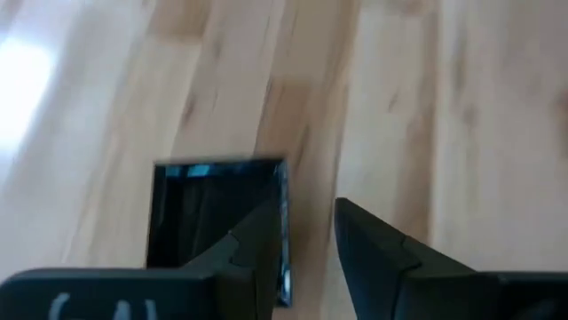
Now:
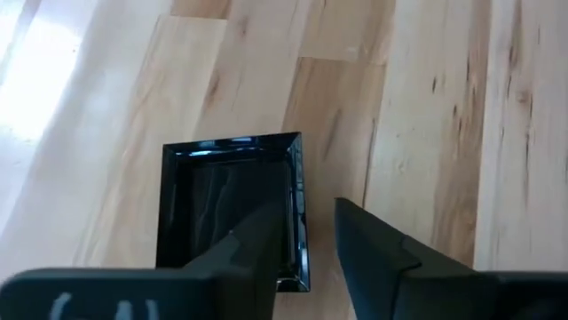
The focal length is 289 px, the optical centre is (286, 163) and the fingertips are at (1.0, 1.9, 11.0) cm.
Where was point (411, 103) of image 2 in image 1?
[371, 120]
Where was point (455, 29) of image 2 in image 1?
[409, 54]
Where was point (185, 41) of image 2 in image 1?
[161, 62]
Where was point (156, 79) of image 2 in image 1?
[133, 99]
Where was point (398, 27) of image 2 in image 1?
[358, 52]
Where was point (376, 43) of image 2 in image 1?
[340, 65]
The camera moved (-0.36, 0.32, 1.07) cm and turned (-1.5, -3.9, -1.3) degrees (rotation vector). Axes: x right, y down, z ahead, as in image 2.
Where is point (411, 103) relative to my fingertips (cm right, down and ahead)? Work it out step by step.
Same point in image 1: (371, 120)
Lens distortion: small
With the camera's turn undone = (371, 120) rotated by (1.5, 3.9, 1.3) degrees = (394, 113)
Shift in x = 394 − 411 = -17 px
Pixels from centre = 394 − 286 = 108 px
Depth = (focal length × move right − pixels from centre × move ahead) / shift = (289 × (-0.36) − 108 × 1.07) / (-17) = (-104.04 − 115.56) / (-17) = -219.6 / (-17) = 12.9 cm
Right of the camera = (x − centre x) × depth / focal length = (411 − 286) × 12.9 / 289 = 5.6 cm
Down from the camera = (y − centre y) × depth / focal length = (103 − 163) × 12.9 / 289 = -2.7 cm
From the fingertips = (right, down, depth) − fingertips = (5.6, -2.7, 12.9) − (1.0, 1.9, 11.0) = (4.6, -4.6, 1.9) cm
Between the fingers? no
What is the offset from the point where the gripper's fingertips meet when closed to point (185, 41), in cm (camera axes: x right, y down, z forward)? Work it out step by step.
Same point in image 1: (161, 62)
Lens distortion: small
With the camera's turn undone = (161, 62) rotated by (1.5, 3.9, 1.3) degrees = (185, 54)
Shift in y = 54 − 41 = 13 px
Pixels from centre = 54 − 163 = -109 px
Depth = (focal length × move down − pixels from centre × move ahead) / shift = (289 × 0.32 − (-109) × 1.07) / 13 = (92.48 − (-116.63)) / 13 = 209.11 / 13 = 16.1 cm
Right of the camera = (x − centre x) × depth / focal length = (185 − 286) × 16.1 / 289 = -5.6 cm
Down from the camera = (y − centre y) × depth / focal length = (41 − 163) × 16.1 / 289 = -6.8 cm
From the fingertips = (right, down, depth) − fingertips = (-5.6, -6.8, 16.1) − (1.0, 1.9, 11.0) = (-6.6, -8.7, 5.1) cm
Between the fingers? no
